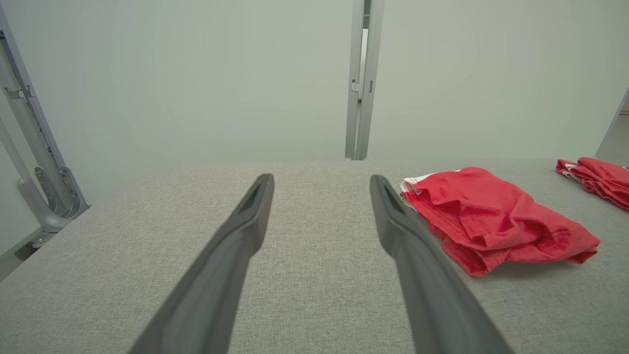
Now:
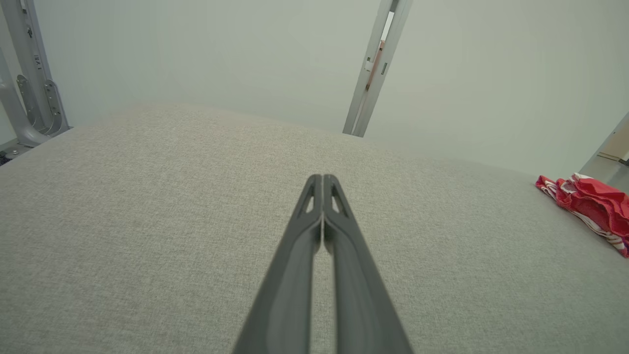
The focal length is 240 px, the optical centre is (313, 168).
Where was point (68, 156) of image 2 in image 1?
[74, 248]
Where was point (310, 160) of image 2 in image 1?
[308, 200]
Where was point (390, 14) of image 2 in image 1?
[364, 31]
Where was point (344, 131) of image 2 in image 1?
[346, 153]
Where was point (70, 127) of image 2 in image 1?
[88, 205]
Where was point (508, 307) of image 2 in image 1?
[551, 330]
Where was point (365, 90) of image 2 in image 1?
[358, 110]
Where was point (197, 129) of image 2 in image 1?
[194, 192]
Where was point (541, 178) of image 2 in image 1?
[560, 162]
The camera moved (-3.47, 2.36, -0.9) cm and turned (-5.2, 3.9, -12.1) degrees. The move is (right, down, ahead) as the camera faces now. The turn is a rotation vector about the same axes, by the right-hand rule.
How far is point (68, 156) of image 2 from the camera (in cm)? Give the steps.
Match in image 1: (74, 248)
Lens distortion: too large to triangulate
Estimated depth ≈ 28.5 cm
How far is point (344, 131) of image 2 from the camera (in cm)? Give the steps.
Match in image 1: (346, 153)
Lens distortion: small
With the camera's turn undone = (346, 153) rotated by (5.2, -3.9, 12.1) degrees = (335, 137)
Shift in x = 335 - 344 = -9 px, too small to triangulate
Estimated depth ≈ 85.1 cm
